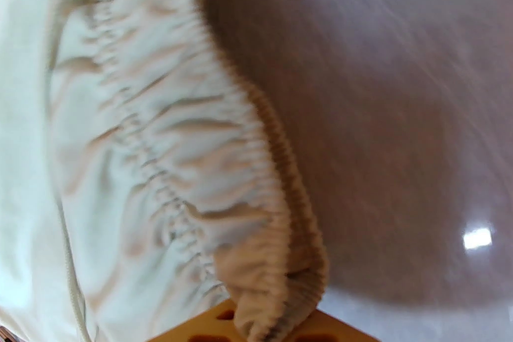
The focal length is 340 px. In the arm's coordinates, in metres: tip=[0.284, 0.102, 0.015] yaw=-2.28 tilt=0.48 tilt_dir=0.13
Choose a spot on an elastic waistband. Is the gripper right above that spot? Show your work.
Elastic waistband: at (251, 140)
Where the gripper would land: (274, 273)
Offset right in the picture ~ -0.003 m
Offset up in the picture ~ 0.046 m
Picture right, in the arm's axes = (cos(yaw), sin(yaw)) = (cos(-2.28), sin(-2.28)) = (-0.651, -0.759)
Picture up, in the arm's axes = (-sin(yaw), cos(yaw)) = (0.759, -0.651)
Move = offset right * picture right + offset up * picture up = -0.003 * (-0.651, -0.759) + 0.046 * (0.759, -0.651) = (0.037, -0.028) m
Target = tip + move = (0.284, 0.102) + (0.037, -0.028) = (0.321, 0.074) m
Length of the move = sqrt(0.037**2 + (-0.028)**2) = 0.046 m
Lined up (within 0.02 m)? 0.046 >= 0.02, so no
